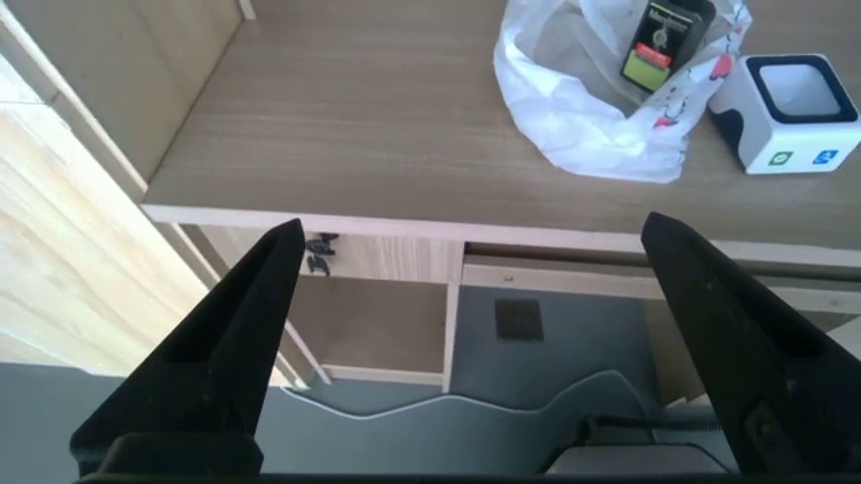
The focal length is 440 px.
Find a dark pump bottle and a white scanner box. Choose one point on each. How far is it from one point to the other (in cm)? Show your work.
Dark pump bottle: pixel (662, 39), depth ≈ 46.3 cm
White scanner box: pixel (794, 93), depth ≈ 42.5 cm
Offset across the image ≈ 12.8 cm
Depth offset = 46.3 - 42.5 = 3.8 cm
Straight-line distance = √(offset across the image² + depth offset²) = √(12.8² + 3.8²) = 13.4 cm
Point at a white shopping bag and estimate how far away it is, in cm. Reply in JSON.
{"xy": [591, 109], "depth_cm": 39.0}
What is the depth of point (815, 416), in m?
0.071
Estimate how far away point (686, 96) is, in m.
0.421
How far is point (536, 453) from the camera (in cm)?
95.2
